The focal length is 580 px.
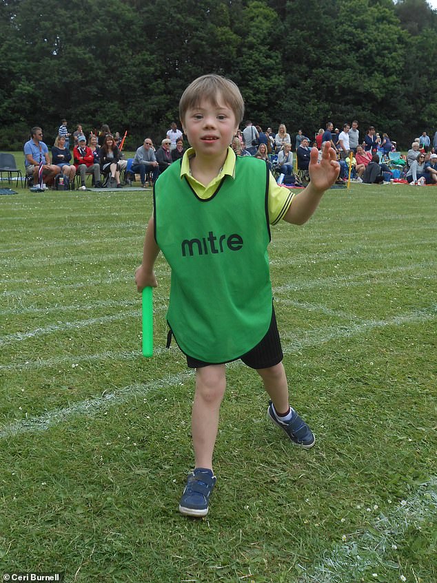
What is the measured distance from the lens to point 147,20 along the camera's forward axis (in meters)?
51.1

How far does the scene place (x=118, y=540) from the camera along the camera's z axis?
7.23ft

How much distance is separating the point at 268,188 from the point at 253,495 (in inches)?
51.9

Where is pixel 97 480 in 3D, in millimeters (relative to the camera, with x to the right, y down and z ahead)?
(-544, 849, 2619)

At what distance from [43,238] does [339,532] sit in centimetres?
712

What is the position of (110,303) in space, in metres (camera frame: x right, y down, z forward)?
(-0.97, 0.11, 5.25)

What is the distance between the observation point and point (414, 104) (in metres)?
53.2

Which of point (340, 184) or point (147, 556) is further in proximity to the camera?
point (340, 184)

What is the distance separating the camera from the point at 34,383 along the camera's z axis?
3564 mm

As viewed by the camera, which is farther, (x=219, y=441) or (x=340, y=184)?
(x=340, y=184)

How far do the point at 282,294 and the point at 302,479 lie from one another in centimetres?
313

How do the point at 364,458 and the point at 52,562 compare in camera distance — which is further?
the point at 364,458

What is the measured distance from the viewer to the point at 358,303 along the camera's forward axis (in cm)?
530

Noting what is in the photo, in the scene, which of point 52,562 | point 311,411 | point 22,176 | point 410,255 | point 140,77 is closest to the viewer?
point 52,562

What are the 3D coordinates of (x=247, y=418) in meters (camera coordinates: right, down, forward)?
(0.16, 0.69, 3.19)

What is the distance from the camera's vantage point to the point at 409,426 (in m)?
3.07

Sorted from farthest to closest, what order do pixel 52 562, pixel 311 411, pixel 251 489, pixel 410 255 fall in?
pixel 410 255
pixel 311 411
pixel 251 489
pixel 52 562

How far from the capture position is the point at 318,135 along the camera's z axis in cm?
2217

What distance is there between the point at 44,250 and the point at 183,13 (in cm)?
5009

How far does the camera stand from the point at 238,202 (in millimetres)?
2406

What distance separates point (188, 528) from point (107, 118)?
48657 millimetres

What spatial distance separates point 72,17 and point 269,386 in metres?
53.6

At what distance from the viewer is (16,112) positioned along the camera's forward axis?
47.7m
